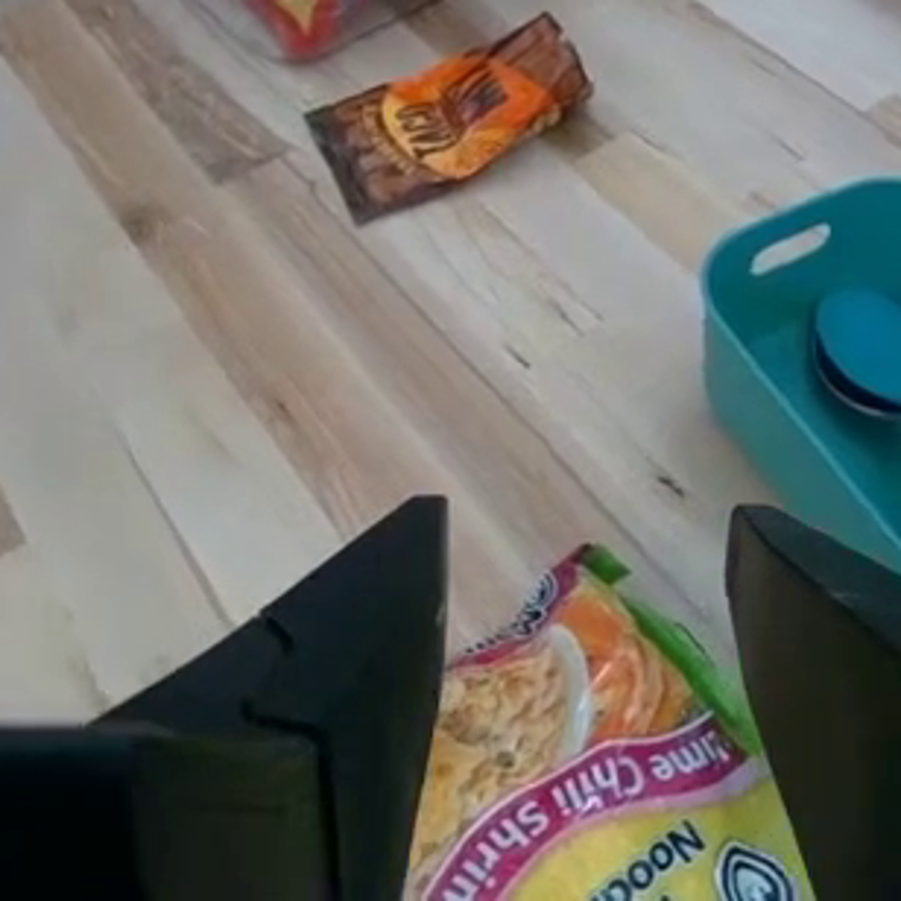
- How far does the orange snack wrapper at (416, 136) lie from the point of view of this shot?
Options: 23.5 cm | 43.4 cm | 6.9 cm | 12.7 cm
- 43.4 cm
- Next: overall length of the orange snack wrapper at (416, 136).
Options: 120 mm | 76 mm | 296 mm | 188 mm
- 120 mm
